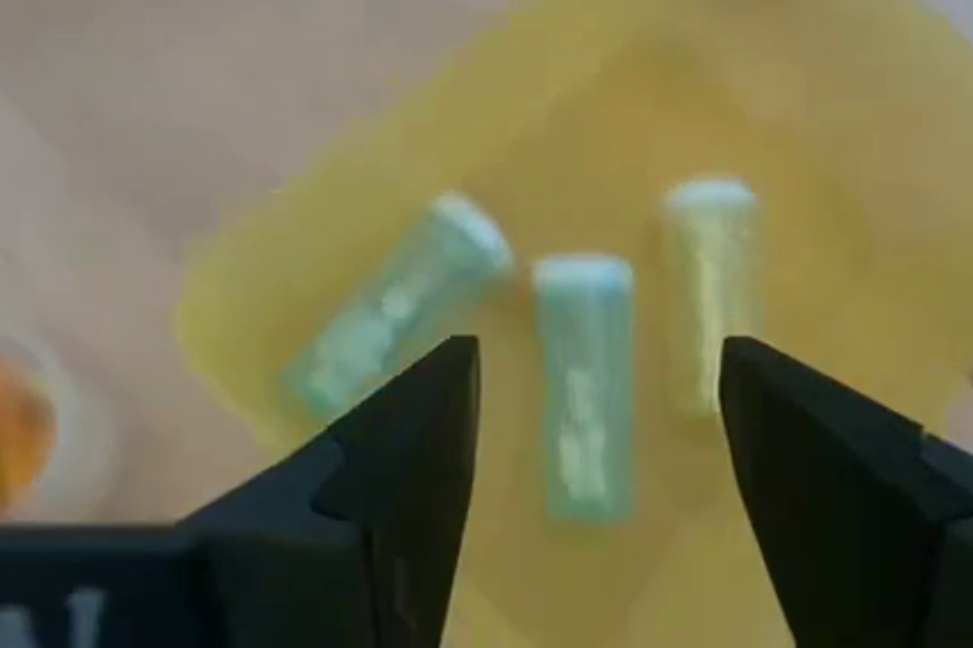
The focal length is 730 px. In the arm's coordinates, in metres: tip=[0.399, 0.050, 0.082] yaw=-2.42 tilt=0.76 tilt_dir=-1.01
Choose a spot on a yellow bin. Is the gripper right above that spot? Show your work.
Yellow bin: at (719, 53)
Spot straight below the gripper: (525, 440)
Error right in the image ≈ 0.066 m
Error up in the image ≈ 0.131 m
Image right, in the arm's axes = (cos(yaw), sin(yaw)) = (cos(-2.42), sin(-2.42)) = (-0.751, -0.661)
Image up, in the arm's axes = (-sin(yaw), cos(yaw)) = (0.661, -0.751)
Move = error right × image right + error up × image up = 0.066 × (-0.751, -0.661) + 0.131 × (0.661, -0.751) = (0.037, -0.142) m
Target = tip + move = (0.399, 0.050) + (0.037, -0.142) = (0.436, -0.092) m
Length of the move = √(0.037² + (-0.142)²) = 0.147 m
Lined up (within 0.02 m)? 0.147 ≥ 0.02, so no
